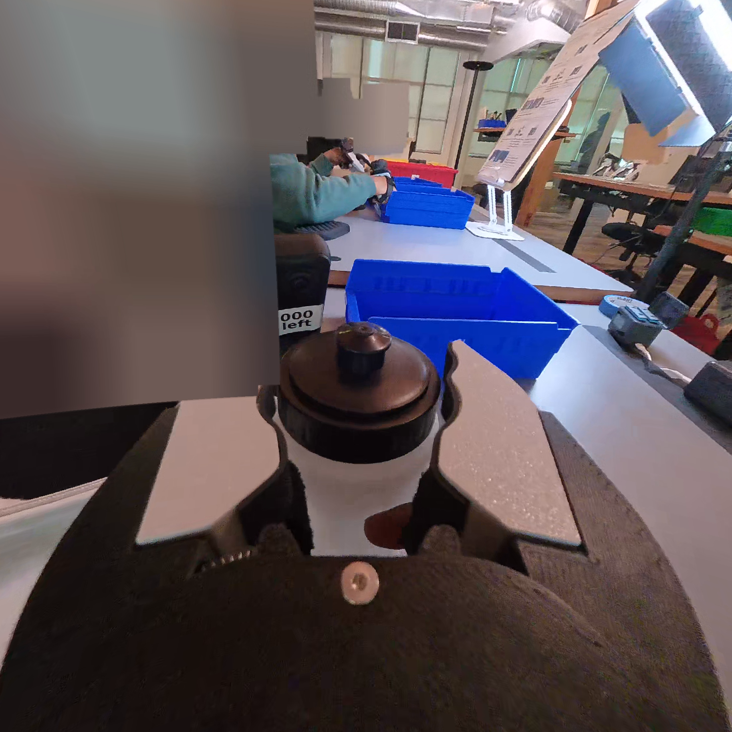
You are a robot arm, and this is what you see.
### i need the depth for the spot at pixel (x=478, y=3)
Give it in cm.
478 centimeters.

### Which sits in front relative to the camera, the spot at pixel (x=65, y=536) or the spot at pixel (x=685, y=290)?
The spot at pixel (x=65, y=536).

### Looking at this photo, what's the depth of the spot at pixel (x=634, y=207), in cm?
204 centimeters.

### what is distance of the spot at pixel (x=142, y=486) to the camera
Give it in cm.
7 centimeters.

